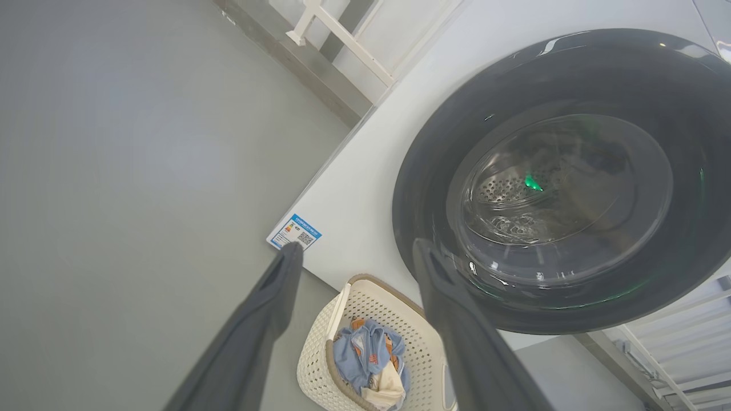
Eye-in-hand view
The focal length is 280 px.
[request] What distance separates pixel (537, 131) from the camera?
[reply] About 36.1 cm from the camera.
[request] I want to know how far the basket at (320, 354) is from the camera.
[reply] Maybe 42.3 cm.
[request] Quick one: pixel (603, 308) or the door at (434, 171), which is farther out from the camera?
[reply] Pixel (603, 308), by depth.
